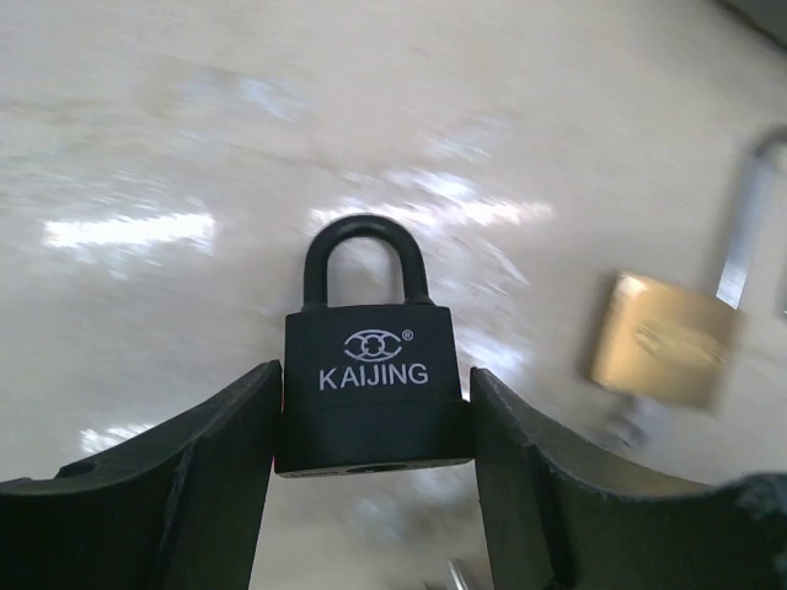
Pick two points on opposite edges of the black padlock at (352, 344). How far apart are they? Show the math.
Actual span ≈ 5.0 cm
Edges: (285, 349), (452, 337)
Apparent span = √((452 − 285)² + (349 − 337)²) = 167 px
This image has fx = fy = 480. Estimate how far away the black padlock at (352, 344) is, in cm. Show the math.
Depth = focal length × actual span / apparent span = 480 × 5.0 / 167 = 14.4 cm
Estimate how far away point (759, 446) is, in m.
0.22
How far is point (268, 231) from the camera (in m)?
0.18
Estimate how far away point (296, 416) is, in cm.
13.2
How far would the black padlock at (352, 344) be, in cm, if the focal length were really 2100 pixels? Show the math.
Depth = focal length × actual span / apparent span = 2100 × 5.0 / 167 = 62.9 cm
